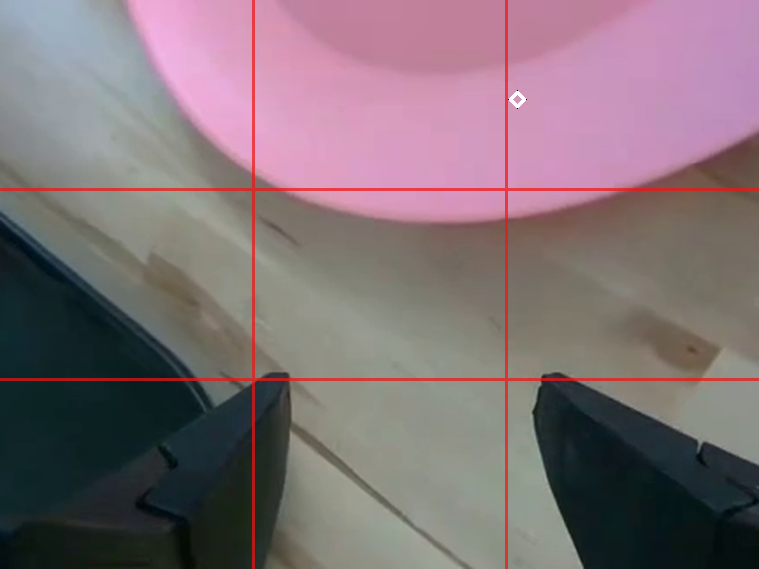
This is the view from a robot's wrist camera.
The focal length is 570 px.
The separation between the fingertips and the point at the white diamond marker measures 8 centimeters.
